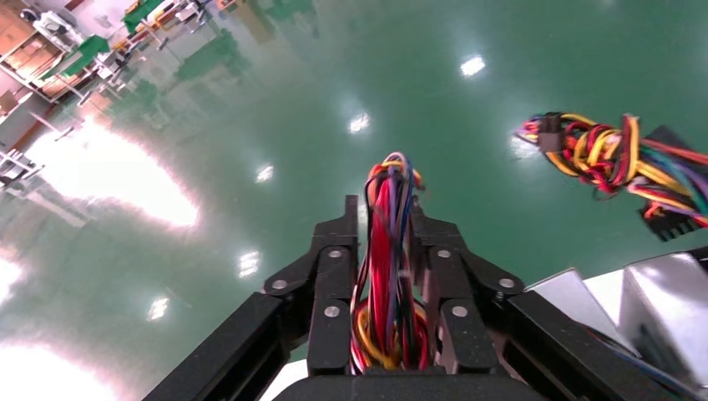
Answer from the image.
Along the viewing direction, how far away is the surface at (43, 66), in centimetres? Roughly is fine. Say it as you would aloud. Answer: Four hundred ninety-six centimetres
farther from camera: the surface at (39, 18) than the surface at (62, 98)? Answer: No
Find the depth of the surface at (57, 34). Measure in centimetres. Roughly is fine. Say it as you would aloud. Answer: Four hundred eighty-one centimetres
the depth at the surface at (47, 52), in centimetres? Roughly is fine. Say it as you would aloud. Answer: Four hundred ninety centimetres
